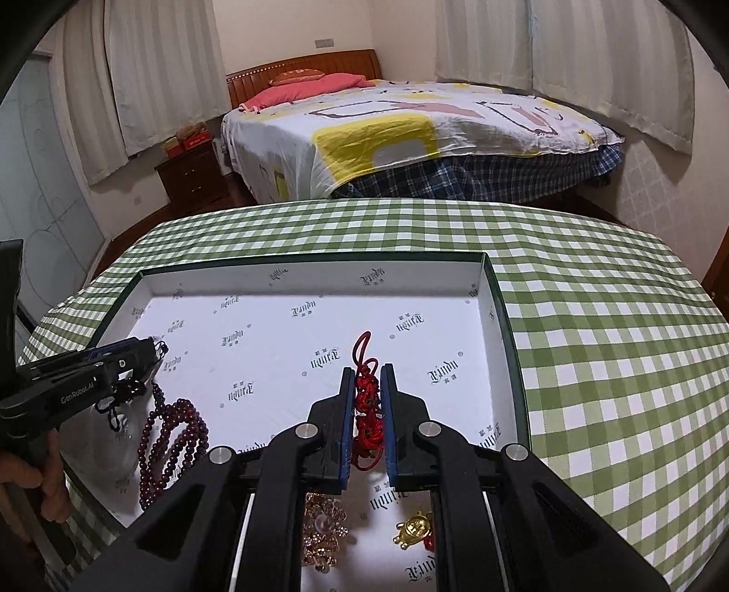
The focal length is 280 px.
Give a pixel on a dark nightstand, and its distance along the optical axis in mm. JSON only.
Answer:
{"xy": [189, 175], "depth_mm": 1598}

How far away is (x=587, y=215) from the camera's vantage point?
3.481 ft

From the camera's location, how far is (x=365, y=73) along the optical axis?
6.609 ft

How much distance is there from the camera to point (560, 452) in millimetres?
106

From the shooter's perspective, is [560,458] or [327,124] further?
[327,124]

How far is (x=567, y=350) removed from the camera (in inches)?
5.87

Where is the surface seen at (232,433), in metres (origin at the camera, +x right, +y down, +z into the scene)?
(-0.078, 0.080, 0.138)

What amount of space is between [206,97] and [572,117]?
2.32 m

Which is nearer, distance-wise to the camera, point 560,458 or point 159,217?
point 560,458

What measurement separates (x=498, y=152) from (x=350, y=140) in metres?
0.35

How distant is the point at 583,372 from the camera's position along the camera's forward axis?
0.441 ft

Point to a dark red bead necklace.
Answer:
(171,439)

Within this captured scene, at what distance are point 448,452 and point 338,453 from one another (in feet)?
0.10

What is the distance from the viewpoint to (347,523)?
0.10 metres

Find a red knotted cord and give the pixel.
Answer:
(367, 412)

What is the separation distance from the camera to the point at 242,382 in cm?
16.4

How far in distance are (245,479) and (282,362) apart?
11.8cm

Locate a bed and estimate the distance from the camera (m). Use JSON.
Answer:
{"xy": [410, 126], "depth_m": 0.401}

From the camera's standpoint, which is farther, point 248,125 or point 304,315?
point 248,125

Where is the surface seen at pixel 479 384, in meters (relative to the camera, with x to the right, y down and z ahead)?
(0.065, 0.049, 0.143)

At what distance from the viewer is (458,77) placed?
136.1 cm
